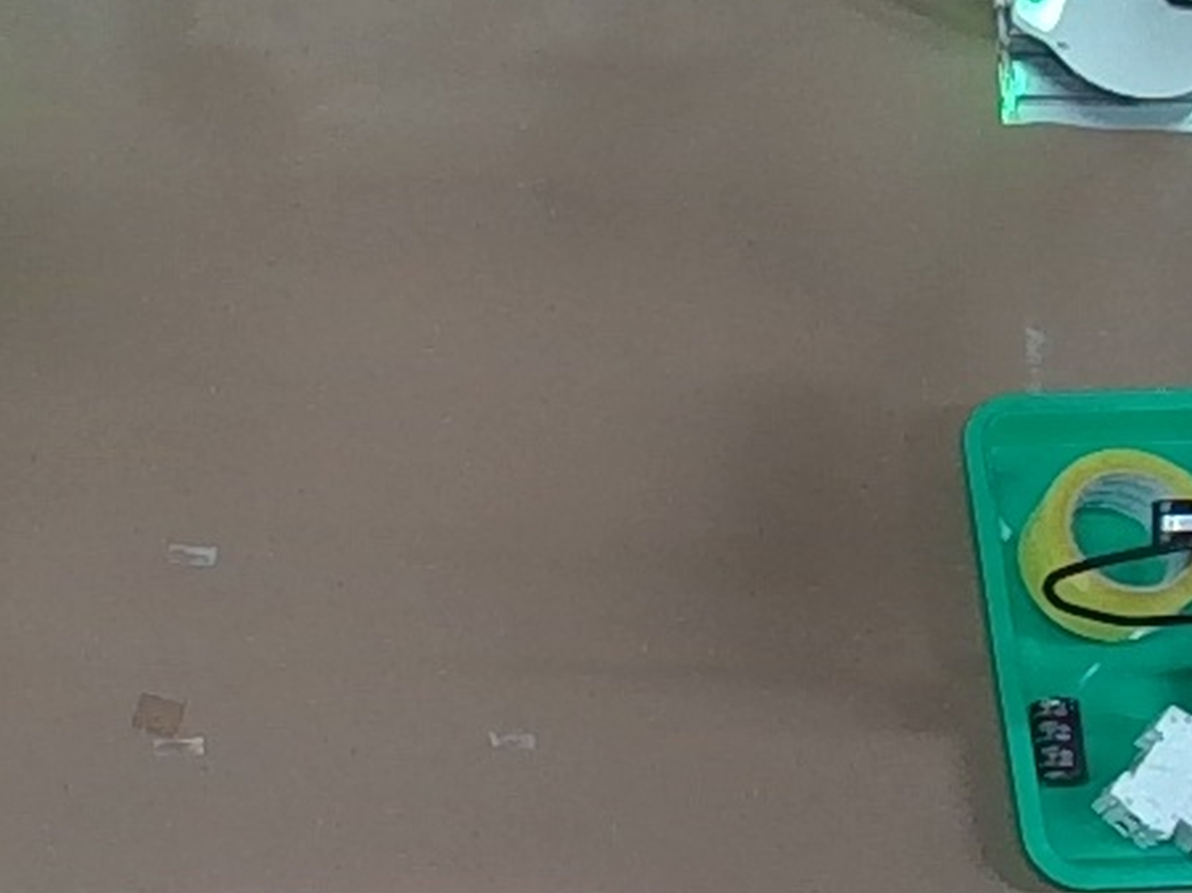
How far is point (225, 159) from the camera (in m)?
1.246
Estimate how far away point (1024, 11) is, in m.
1.268
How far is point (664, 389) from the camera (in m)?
1.187
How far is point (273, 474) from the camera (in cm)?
116.6
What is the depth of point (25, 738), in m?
1.107
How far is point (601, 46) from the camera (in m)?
1.264
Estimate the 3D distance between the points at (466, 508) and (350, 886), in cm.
26.9
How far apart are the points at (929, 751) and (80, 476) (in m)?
0.588
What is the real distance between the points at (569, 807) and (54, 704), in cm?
33.9
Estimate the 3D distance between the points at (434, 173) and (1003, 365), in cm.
41.9
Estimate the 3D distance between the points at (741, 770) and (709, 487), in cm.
19.8
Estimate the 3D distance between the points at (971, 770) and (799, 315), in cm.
34.1
